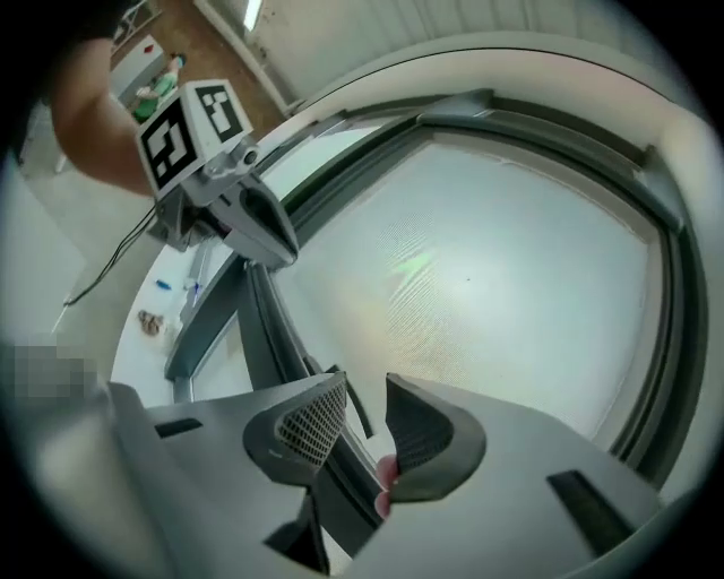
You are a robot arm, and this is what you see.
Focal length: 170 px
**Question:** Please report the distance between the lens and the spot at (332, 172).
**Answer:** 44.5 centimetres or so.

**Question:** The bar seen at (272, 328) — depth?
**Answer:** About 31.6 centimetres.

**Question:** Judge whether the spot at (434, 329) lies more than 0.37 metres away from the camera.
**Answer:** No

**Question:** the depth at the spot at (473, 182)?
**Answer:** 35.3 centimetres.

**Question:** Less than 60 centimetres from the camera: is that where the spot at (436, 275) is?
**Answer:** Yes

